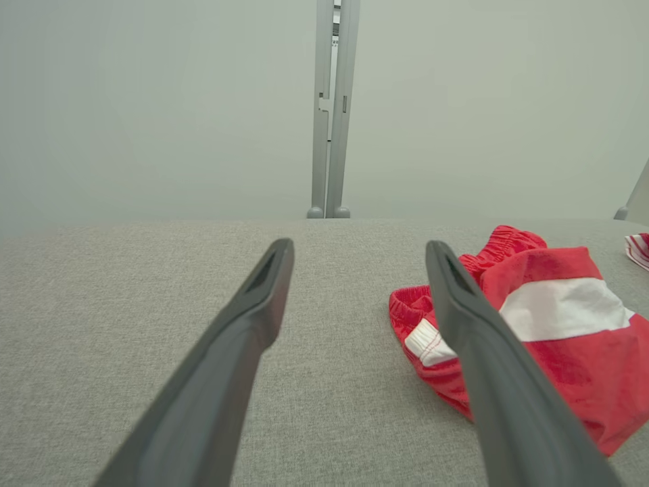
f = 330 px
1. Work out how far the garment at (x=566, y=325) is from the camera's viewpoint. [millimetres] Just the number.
194
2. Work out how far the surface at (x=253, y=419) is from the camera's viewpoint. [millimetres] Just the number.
220
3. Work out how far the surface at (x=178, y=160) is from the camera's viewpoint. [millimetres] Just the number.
719
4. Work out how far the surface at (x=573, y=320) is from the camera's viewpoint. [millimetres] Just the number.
194
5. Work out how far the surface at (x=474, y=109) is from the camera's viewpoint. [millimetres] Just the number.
748
